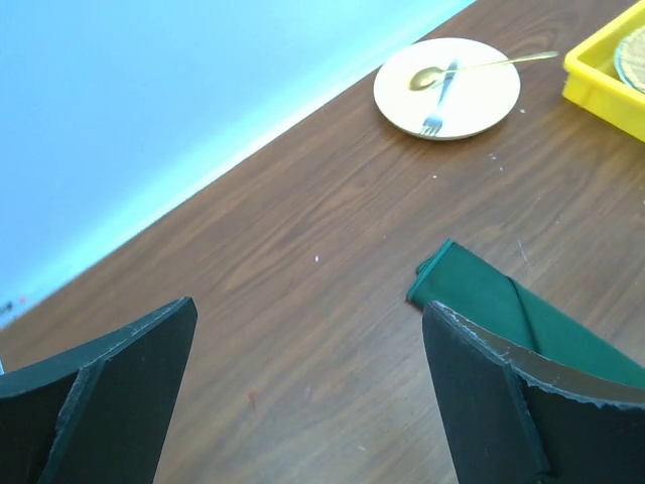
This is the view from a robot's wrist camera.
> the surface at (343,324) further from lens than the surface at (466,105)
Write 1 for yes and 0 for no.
0
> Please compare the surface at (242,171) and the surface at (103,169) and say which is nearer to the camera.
the surface at (103,169)
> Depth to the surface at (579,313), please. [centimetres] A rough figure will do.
approximately 41 cm
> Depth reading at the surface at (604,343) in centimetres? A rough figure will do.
approximately 38 cm
